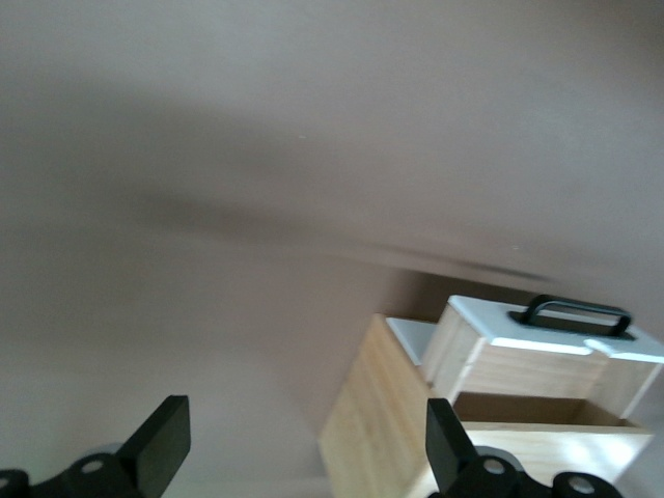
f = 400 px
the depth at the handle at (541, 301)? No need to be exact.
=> 44 cm.
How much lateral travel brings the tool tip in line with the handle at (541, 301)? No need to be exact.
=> 23 cm right.
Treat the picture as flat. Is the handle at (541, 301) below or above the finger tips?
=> Above.
